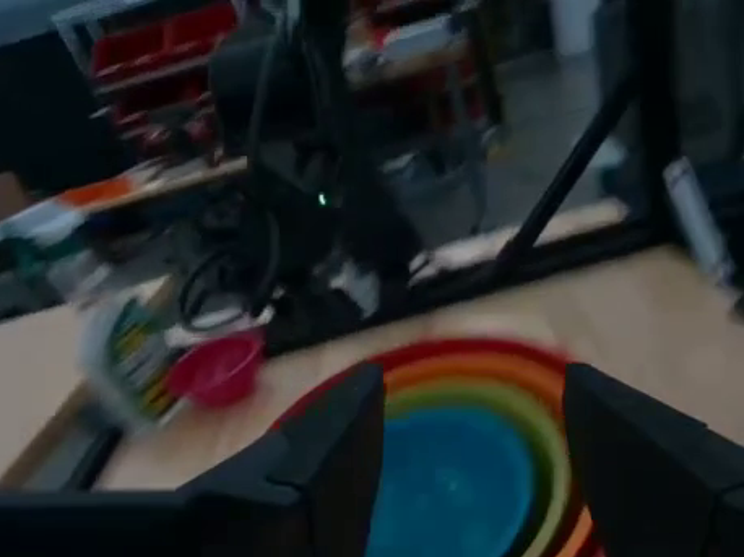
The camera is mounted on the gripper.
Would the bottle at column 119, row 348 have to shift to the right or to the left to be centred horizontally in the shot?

Right

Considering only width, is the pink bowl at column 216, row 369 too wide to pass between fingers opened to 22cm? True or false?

False

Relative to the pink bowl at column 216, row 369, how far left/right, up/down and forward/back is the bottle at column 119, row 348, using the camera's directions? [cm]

Left 8cm / up 3cm / back 7cm

